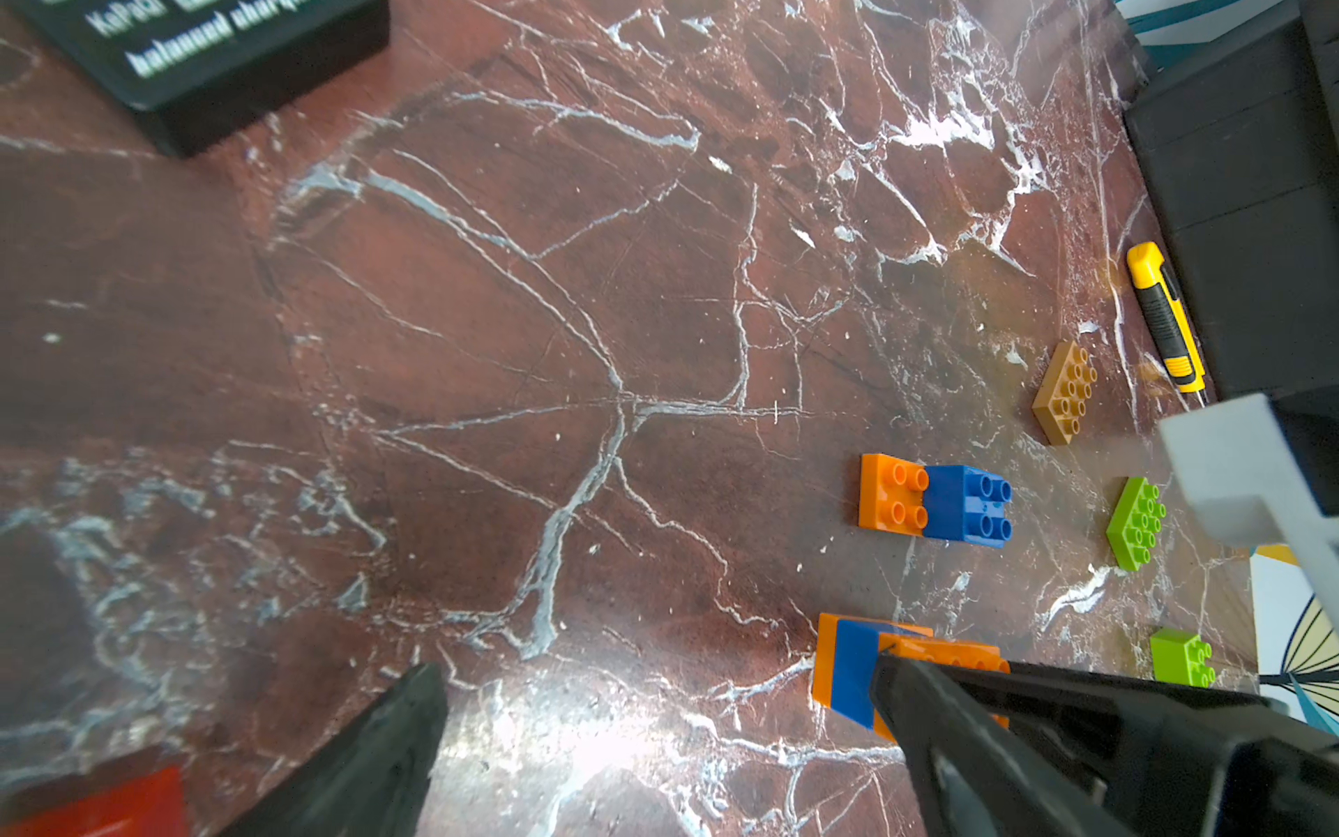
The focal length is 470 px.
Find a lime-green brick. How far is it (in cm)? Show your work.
Position in the image: (1137, 521)
Edges: (1120, 566), (1151, 484)
Apparent span = sqrt((1151 - 1120)**2 + (566 - 484)**2) = 88 px
Actual span ~ 6.5 cm
Distance = focal length * actual span / apparent span = 470 * 6.5 / 88 = 34.7 cm
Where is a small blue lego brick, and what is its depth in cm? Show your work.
Position in the image: (969, 495)
Edges: (923, 501), (1004, 509)
Apparent span = sqrt((1004 - 923)**2 + (509 - 501)**2) = 81 px
Actual span ~ 3.7 cm
Distance = focal length * actual span / apparent span = 470 * 3.7 / 81 = 21.5 cm
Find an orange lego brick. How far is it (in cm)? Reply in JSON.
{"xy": [895, 480], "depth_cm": 20.6}
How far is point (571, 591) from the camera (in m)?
0.15
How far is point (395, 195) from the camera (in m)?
0.14
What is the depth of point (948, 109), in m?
0.29
